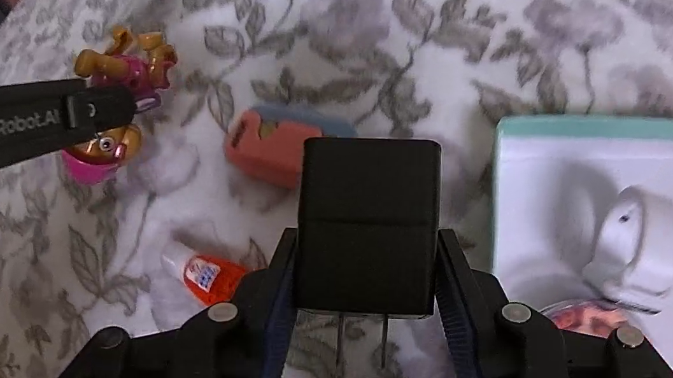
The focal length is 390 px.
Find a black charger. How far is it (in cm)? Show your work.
Pixel: (366, 229)
Opposite edges: (362, 315), (373, 139)
Apparent size = √((373 − 362)² + (315 − 139)²) = 176 px
Physical size ≈ 4.9 cm
Depth = focal length × physical size ÷ apparent size = 390 × 4.9 ÷ 176 = 10.9 cm
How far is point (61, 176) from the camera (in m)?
0.251
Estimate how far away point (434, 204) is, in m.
0.106
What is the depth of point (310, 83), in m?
0.242
